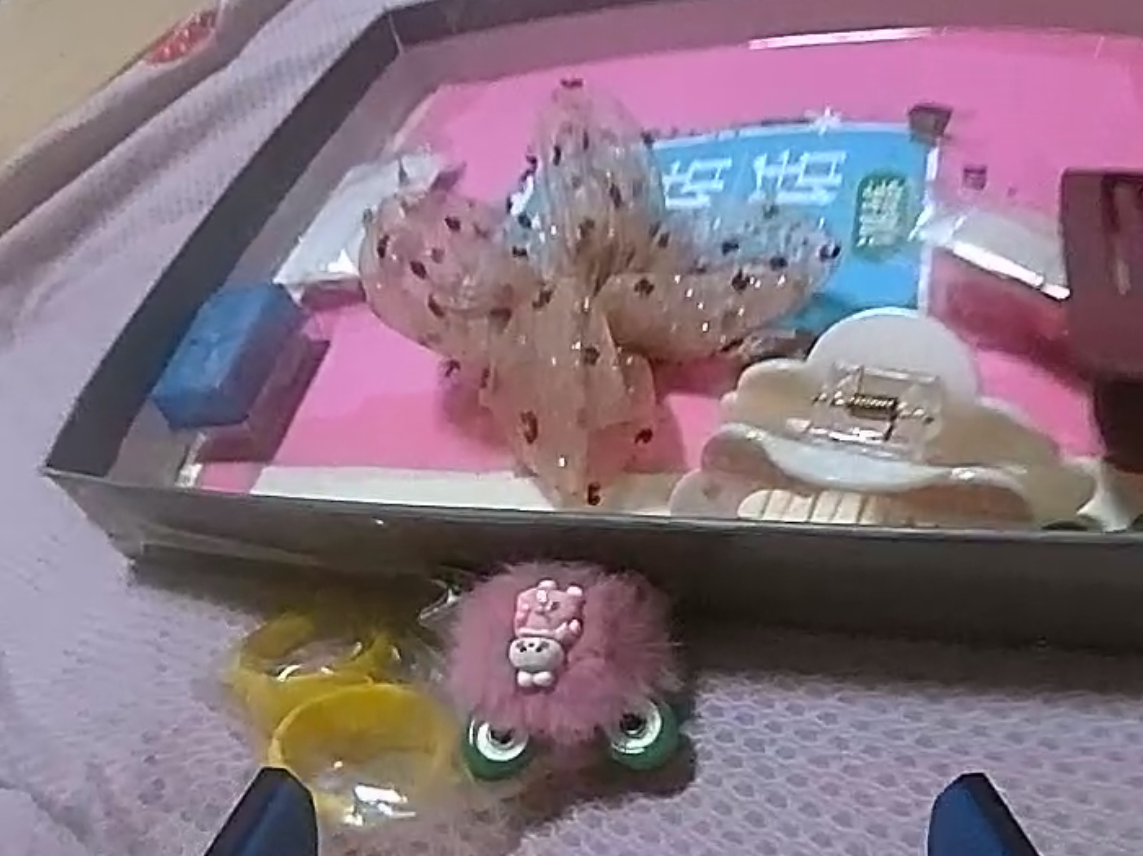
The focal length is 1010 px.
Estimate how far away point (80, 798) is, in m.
0.211
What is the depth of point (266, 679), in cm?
19.6
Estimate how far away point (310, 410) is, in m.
0.265
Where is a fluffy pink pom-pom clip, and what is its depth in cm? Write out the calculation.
Location: (563, 657)
Endpoints: (447, 675), (673, 661)
Size in pixels = √((673 − 447)² + (675 − 661)²) = 226 px
True size ≈ 4.0 cm
Depth = focal length × true size / size in pixels = 1010 × 4.0 / 226 = 17.9 cm
